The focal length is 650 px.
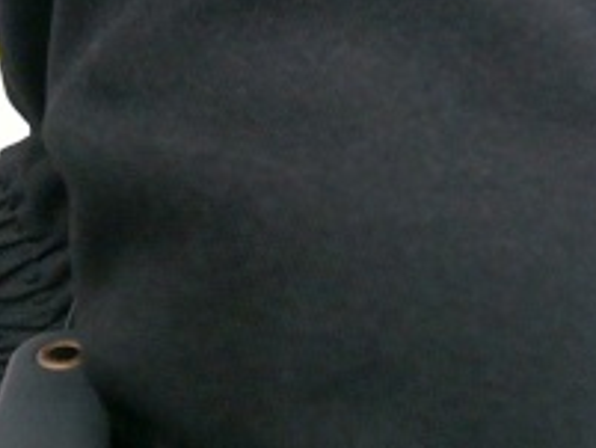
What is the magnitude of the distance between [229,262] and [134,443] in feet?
0.081

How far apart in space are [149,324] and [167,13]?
3.3 centimetres

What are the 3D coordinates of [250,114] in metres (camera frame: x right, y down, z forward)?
(-0.005, -0.011, 0.063)

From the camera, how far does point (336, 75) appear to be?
6.2 centimetres

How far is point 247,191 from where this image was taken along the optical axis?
0.200 ft

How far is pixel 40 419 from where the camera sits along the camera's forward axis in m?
0.069

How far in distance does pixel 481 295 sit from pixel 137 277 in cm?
3.4

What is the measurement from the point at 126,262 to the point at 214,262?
1.3 centimetres

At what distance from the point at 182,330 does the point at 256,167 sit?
0.060 ft

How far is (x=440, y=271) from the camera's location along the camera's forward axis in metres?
0.058

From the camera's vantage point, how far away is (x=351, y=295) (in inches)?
2.30

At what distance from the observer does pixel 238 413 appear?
61 millimetres

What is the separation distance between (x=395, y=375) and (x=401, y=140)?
0.021 m

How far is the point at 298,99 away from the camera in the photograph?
62 mm

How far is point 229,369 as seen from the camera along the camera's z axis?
0.203 ft

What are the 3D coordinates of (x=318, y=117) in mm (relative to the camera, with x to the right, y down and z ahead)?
(2, -10, 62)

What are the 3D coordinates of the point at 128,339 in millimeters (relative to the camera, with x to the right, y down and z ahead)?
(-18, 13, 68)

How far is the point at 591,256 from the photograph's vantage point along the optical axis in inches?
2.41
